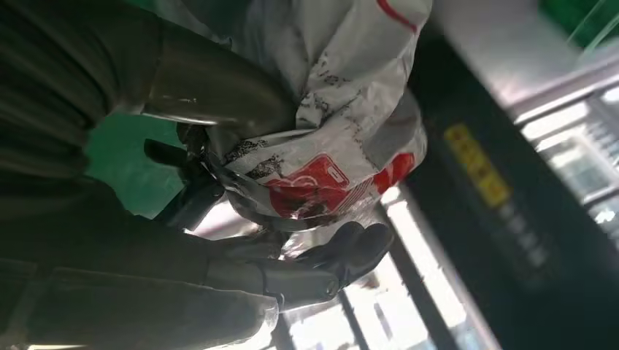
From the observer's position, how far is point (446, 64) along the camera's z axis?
0.35 meters

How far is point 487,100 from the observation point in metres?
0.33

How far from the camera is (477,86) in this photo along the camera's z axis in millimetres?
339
